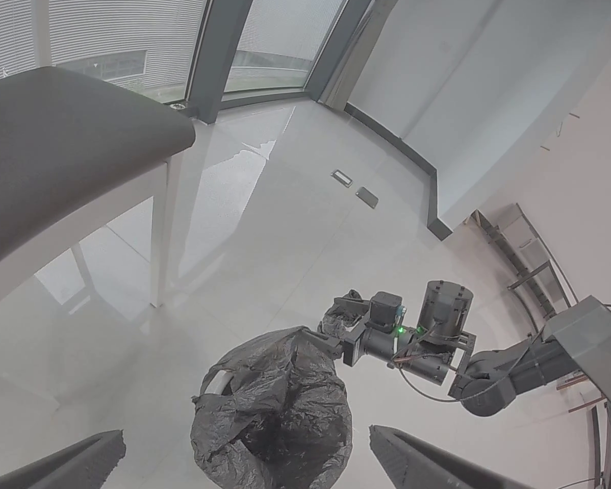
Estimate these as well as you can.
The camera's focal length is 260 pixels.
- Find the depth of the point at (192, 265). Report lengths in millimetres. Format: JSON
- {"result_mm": 673}
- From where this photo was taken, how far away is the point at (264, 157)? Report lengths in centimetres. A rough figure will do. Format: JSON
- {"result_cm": 125}
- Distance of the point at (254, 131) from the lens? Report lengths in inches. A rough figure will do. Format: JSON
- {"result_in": 55}
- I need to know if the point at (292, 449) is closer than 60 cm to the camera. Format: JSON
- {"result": true}
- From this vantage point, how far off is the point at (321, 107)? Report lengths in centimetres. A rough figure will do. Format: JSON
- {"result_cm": 237}
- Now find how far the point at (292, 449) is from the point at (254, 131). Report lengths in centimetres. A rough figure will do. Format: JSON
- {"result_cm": 142}
